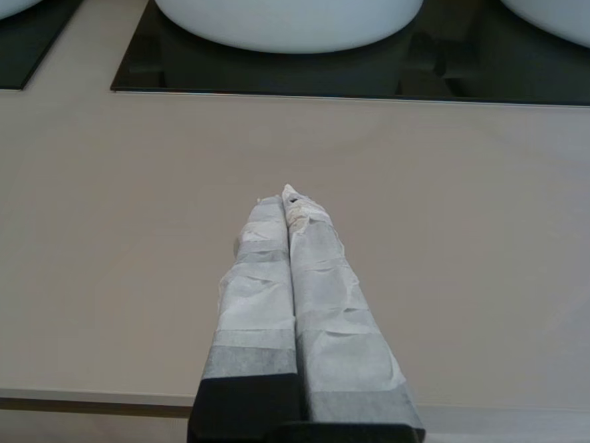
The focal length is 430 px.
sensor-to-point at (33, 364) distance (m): 0.215
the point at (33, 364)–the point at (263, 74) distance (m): 0.297
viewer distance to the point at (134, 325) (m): 0.234
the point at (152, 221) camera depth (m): 0.281
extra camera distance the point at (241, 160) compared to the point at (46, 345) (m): 0.101
